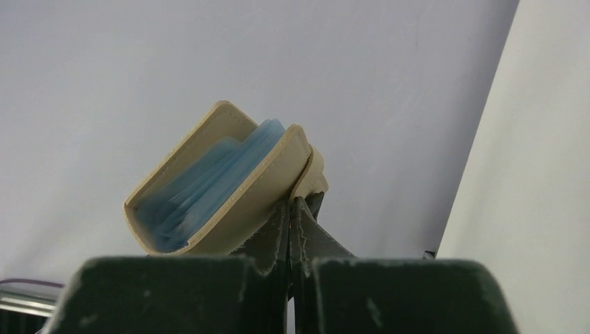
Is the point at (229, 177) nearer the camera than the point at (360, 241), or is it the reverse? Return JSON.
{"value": "point at (229, 177)"}
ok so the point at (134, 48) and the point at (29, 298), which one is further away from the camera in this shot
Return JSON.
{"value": "point at (29, 298)"}
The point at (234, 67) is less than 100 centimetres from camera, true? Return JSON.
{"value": true}
